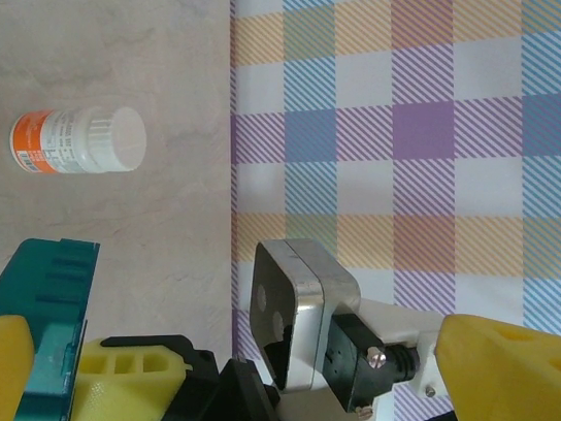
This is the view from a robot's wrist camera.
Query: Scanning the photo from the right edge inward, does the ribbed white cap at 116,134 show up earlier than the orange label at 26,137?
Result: yes
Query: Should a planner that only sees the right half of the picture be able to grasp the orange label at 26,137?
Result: no
